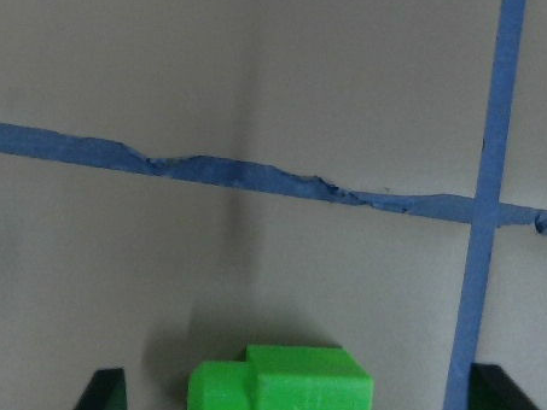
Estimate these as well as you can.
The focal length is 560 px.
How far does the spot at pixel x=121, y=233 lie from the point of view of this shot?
0.198 metres.
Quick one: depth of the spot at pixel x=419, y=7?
0.211 metres.
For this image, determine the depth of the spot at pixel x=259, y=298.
0.209 metres.
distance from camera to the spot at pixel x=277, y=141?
0.205 metres.
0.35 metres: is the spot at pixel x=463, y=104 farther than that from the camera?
No.
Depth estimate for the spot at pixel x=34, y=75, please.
0.189 metres.
